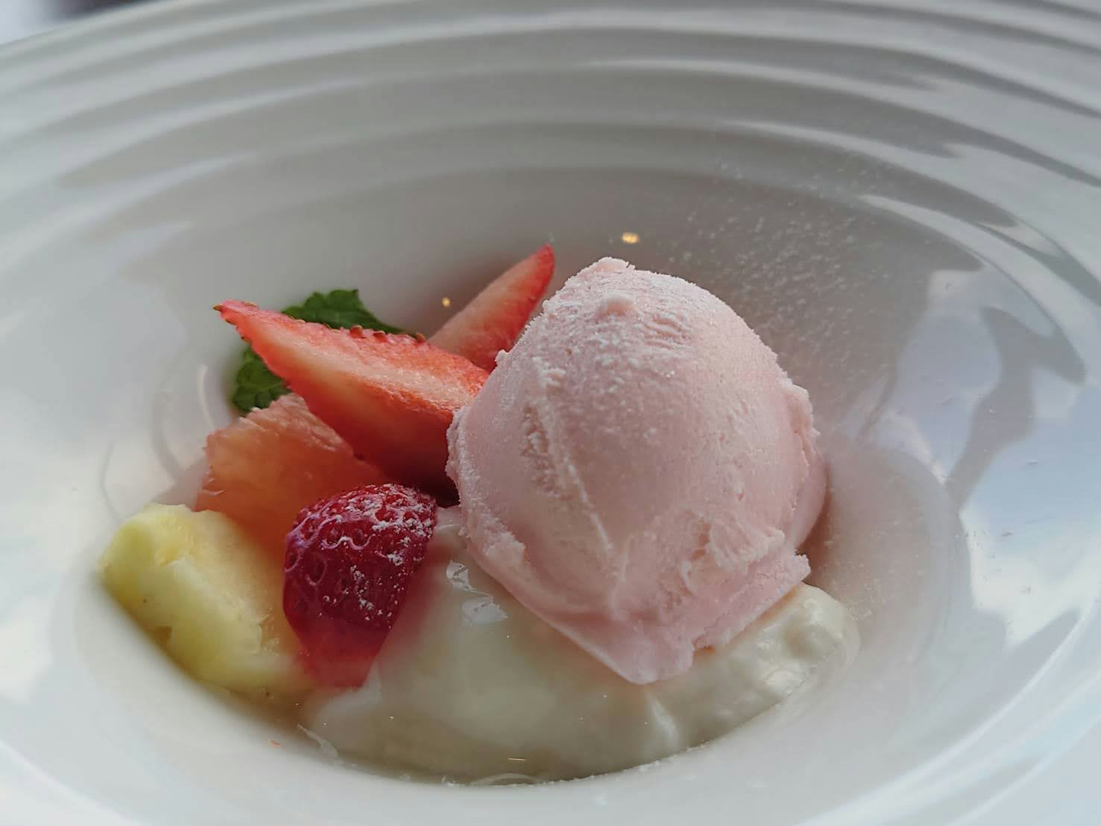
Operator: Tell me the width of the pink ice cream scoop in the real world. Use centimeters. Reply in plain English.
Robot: The real width of the pink ice cream scoop is roughly 5 cm.
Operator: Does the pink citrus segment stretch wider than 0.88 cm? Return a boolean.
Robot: true
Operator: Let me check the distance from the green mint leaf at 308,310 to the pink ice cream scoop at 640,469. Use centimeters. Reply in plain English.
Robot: The distance from the green mint leaf at 308,310 to the pink ice cream scoop at 640,469 is 8 cm.
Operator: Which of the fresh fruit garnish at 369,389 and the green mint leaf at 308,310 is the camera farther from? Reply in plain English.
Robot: Of the fresh fruit garnish at 369,389 and the green mint leaf at 308,310, the camera is farther from the green mint leaf.
